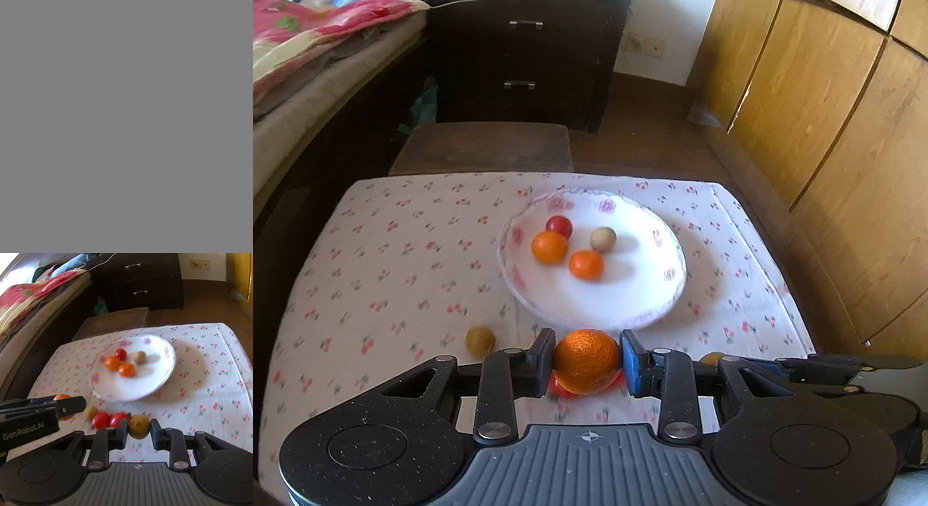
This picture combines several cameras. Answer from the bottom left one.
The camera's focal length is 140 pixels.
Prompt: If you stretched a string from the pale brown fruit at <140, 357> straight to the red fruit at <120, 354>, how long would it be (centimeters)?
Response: About 5 centimeters.

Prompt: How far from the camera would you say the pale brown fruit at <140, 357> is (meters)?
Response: It's roughly 0.30 meters from the lens.

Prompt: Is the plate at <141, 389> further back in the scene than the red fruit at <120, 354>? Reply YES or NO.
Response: NO

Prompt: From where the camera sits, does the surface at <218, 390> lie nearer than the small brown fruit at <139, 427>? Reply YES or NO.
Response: NO

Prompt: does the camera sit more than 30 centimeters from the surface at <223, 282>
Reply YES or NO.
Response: YES

